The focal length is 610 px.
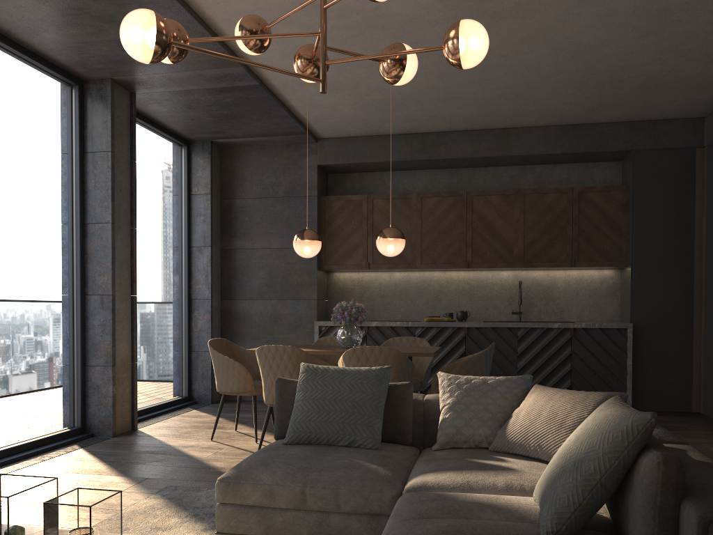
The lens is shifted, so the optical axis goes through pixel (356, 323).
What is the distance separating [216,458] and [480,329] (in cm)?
336

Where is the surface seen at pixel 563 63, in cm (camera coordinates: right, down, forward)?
(166, -208, 492)

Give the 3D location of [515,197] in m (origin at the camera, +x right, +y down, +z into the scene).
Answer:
(1.75, -1.39, 6.78)

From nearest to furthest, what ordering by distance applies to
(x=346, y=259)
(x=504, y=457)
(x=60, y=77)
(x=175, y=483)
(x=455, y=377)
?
(x=504, y=457) < (x=455, y=377) < (x=175, y=483) < (x=60, y=77) < (x=346, y=259)

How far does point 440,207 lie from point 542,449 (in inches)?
179

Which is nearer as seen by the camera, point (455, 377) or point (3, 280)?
point (455, 377)

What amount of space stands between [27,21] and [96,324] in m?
2.30

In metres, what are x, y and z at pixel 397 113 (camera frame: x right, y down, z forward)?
(0.41, -2.11, 6.16)

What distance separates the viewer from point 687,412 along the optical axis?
634 centimetres

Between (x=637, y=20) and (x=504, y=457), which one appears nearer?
(x=504, y=457)

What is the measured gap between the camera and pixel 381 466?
282 cm

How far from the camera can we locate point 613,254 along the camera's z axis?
259 inches

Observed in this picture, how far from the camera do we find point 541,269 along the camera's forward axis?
707 cm

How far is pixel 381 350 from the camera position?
13.6 ft

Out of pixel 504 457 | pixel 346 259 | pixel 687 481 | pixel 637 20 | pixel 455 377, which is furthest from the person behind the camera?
pixel 346 259

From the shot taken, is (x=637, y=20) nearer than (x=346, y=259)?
Yes

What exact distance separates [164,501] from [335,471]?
4.04 ft

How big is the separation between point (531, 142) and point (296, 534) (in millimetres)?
5302

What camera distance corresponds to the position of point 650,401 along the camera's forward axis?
6.39m

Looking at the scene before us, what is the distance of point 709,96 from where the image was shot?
566 cm

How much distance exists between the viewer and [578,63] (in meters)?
4.92

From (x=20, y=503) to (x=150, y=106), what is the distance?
4997mm

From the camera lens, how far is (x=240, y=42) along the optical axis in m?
3.13
